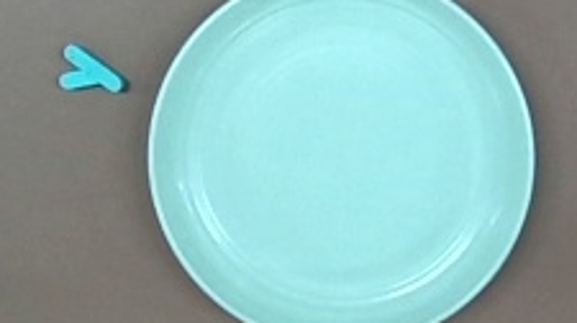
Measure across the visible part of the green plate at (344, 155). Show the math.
Physical size ~ 20.0 cm
Opposite edges: (147, 157), (537, 157)
Size in pixels = 537 - 147 = 390 px
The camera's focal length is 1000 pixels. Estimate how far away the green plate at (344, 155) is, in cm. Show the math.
Distance from the camera = focal length * physical size / size in pixels = 1000 * 20.0 / 390 = 51.3 cm
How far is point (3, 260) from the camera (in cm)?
55.1
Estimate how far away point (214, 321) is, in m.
0.554
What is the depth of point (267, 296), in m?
0.539
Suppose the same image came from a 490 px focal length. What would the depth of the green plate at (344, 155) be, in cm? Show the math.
Distance from the camera = focal length * physical size / size in pixels = 490 * 20.0 / 390 = 25.1 cm
